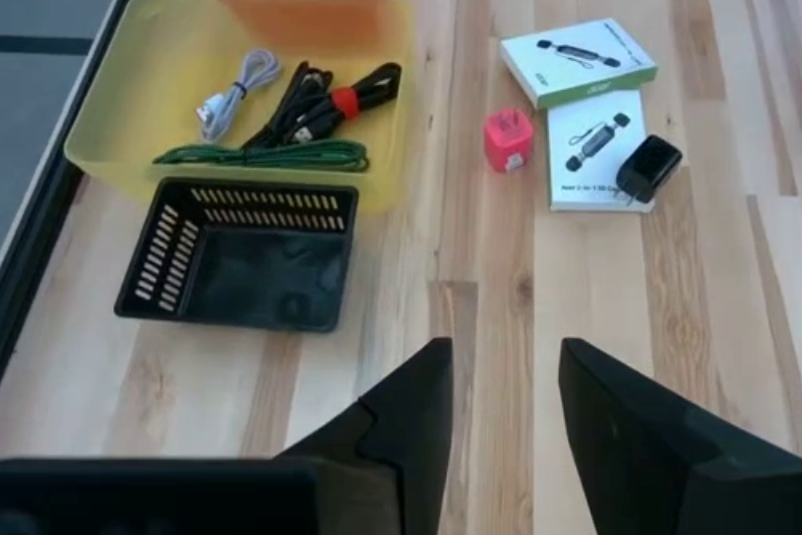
<question>If the gripper slid straight sideways into the small black plug-in charger block at (649, 165), which side of the small black plug-in charger block at (649, 165), as the camera sees it, would not take the hit, left or right?</question>
<answer>right</answer>
<question>If we cropped this photo down to only its left half, would the small black plug-in charger block at (649, 165) still be in it?</question>
<answer>no</answer>
<question>Because of the white box at (585, 122), which side of the frame is the risky lane, left or right?</question>
<answer>right</answer>
